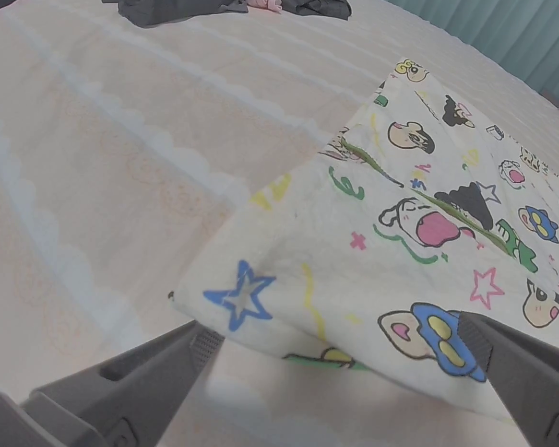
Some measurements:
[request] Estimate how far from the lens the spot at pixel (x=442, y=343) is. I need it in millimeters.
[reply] about 84 mm
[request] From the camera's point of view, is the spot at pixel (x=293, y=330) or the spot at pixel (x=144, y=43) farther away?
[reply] the spot at pixel (x=144, y=43)
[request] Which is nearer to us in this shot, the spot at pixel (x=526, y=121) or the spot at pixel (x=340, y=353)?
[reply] the spot at pixel (x=340, y=353)
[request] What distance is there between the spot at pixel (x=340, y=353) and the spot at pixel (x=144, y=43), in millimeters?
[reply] about 303 mm
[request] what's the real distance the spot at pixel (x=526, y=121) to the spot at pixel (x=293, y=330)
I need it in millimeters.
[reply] about 619 mm
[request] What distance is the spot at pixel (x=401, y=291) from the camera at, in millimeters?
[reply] about 95 mm
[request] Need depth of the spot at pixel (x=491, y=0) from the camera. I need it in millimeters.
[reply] about 666 mm
